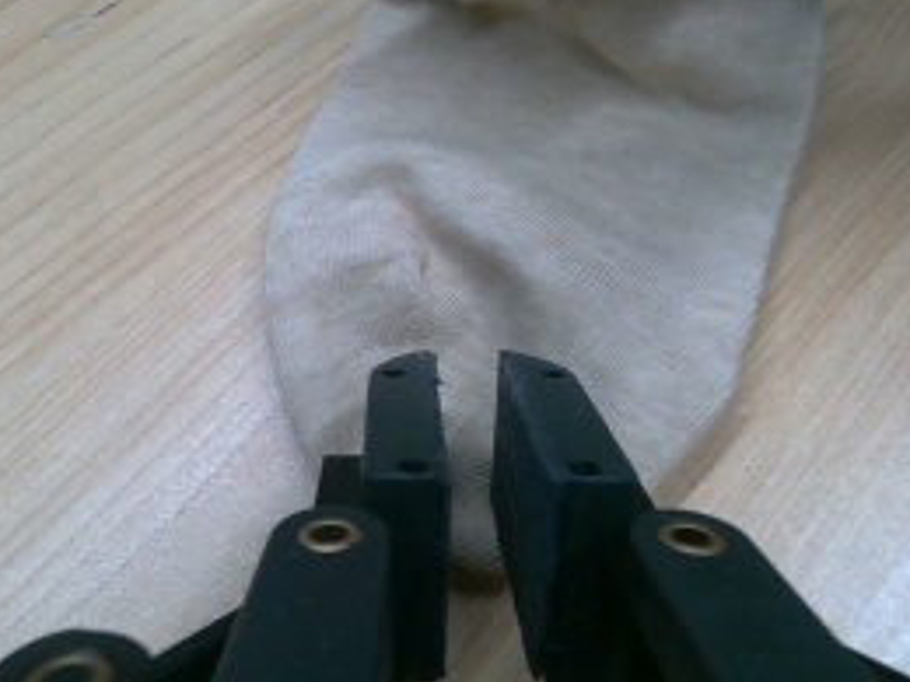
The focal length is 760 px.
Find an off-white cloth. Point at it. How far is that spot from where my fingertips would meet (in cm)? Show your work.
Where the fingertips would meet: at (457, 425), depth ≈ 11.4 cm
Off-white cloth: at (533, 190), depth ≈ 12.6 cm
Ahead = object depth - fingertip depth = 12.6 - 11.4 = 1.2 cm
Right of the fingertips ≈ 1.4 cm
Down from the fingertips ≈ -3.8 cm
Total distance = √(ahead² + right² + down²) = √(1.2² + 1.4² + (-3.8)²) = 4.2 cm
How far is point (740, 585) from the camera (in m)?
0.062
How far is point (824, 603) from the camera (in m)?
0.109
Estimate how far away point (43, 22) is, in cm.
16.9
